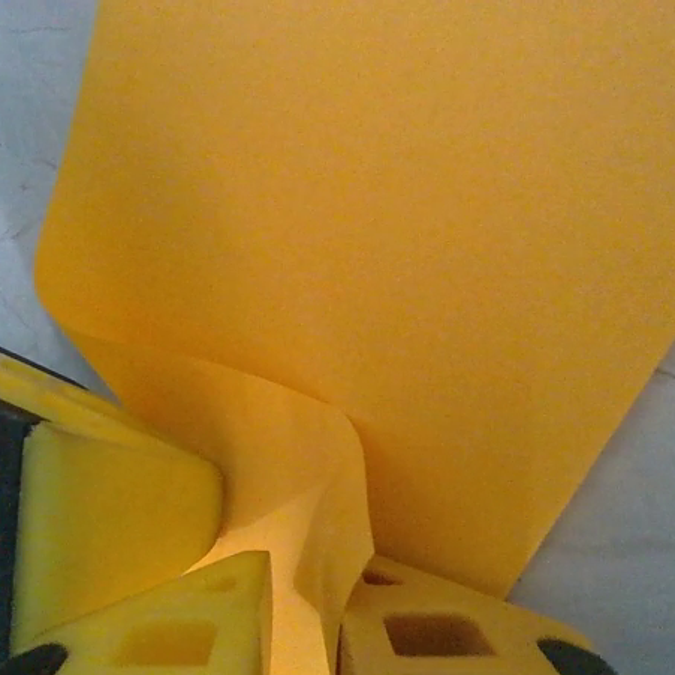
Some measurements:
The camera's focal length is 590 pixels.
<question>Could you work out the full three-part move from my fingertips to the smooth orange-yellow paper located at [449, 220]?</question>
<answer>That's 2 cm right, 6 cm up and 1 cm forward.</answer>
